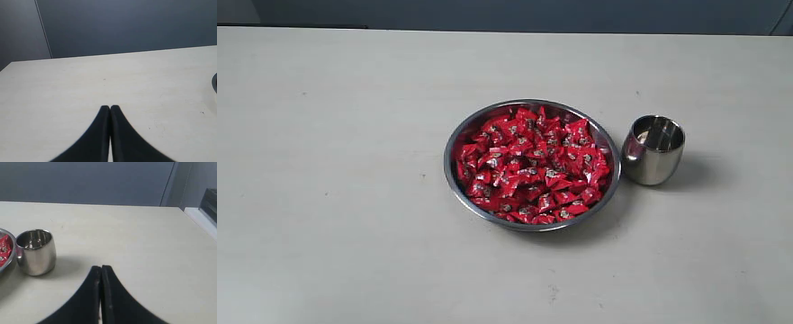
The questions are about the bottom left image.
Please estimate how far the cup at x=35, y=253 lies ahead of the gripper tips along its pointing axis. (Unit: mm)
184 mm or so.
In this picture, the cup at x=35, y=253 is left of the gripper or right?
Left for the cup at x=35, y=253.
